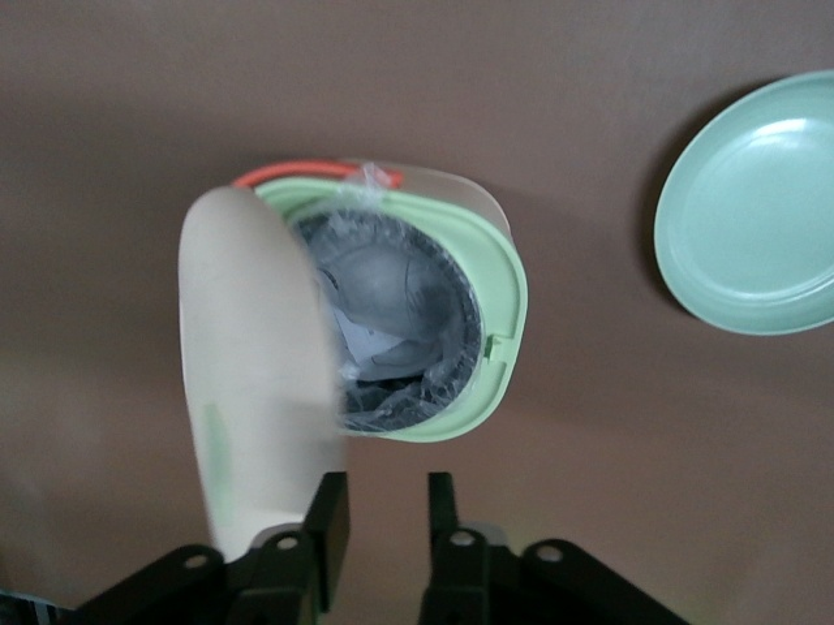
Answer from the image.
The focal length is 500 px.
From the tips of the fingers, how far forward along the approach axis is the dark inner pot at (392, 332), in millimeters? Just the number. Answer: 146
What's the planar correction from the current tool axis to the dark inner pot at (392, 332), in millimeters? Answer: left: 9 / up: 23
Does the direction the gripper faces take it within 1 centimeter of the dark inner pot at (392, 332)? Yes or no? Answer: No
